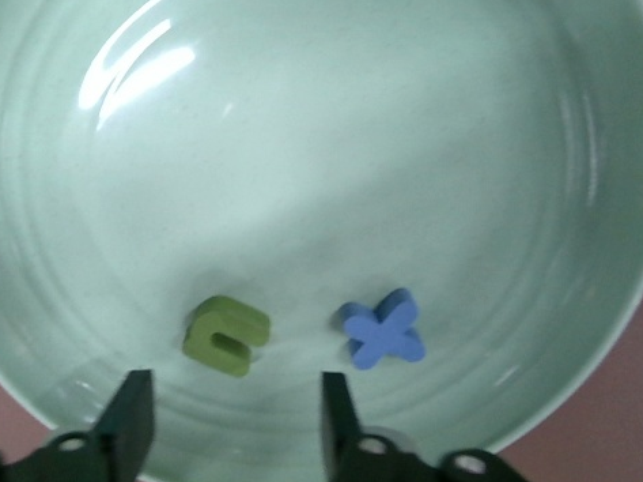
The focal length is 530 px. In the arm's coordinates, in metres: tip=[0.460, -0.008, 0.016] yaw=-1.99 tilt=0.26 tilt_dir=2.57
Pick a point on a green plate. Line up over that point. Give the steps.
Green plate: pixel (295, 102)
Where the gripper would land: (240, 377)
Offset right in the picture: about 0.018 m
Offset up in the picture: about 0.095 m
Picture right, in the arm's axes = (cos(yaw), sin(yaw)) = (cos(-1.99), sin(-1.99)) = (-0.407, -0.913)
Picture up, in the arm's axes = (-sin(yaw), cos(yaw)) = (0.913, -0.407)
Move = offset right * picture right + offset up * picture up = 0.018 * (-0.407, -0.913) + 0.095 * (0.913, -0.407) = (0.079, -0.055) m
Target = tip + move = (0.460, -0.008) + (0.079, -0.055) = (0.539, -0.063) m
Length of the move = sqrt(0.079^2 + (-0.055)^2) = 0.096 m
Already lined up (within 0.02 m)? 0.096 >= 0.02, so no
